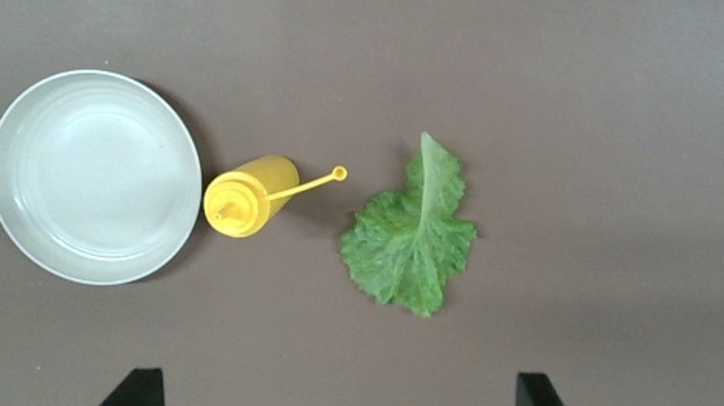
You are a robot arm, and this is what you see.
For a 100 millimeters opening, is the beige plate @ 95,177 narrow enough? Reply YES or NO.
NO
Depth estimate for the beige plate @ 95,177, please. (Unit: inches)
22.2 inches
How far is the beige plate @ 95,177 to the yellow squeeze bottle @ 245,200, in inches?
9.2 inches
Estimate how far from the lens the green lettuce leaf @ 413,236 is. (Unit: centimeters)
54.1 centimeters
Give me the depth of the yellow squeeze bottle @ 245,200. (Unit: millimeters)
413 millimeters
